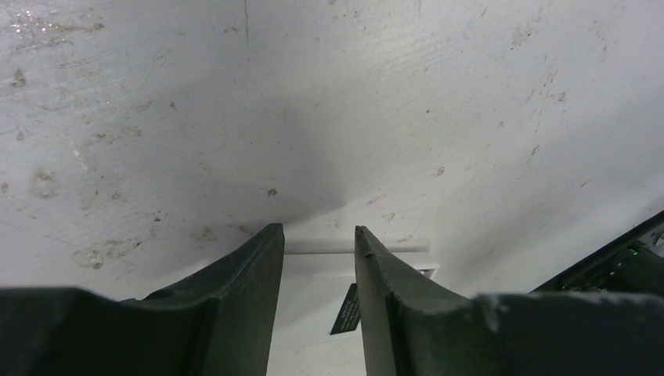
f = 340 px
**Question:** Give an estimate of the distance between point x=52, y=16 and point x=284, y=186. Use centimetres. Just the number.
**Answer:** 9.0

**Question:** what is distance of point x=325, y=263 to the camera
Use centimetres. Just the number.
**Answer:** 16.4

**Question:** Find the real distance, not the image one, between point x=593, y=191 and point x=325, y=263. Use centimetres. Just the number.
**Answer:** 25.5

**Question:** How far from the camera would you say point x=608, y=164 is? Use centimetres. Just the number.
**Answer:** 26.9

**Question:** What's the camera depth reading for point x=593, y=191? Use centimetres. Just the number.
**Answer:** 28.1

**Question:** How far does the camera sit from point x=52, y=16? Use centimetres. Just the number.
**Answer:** 8.8

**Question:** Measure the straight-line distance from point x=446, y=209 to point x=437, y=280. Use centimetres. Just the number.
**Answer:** 6.5

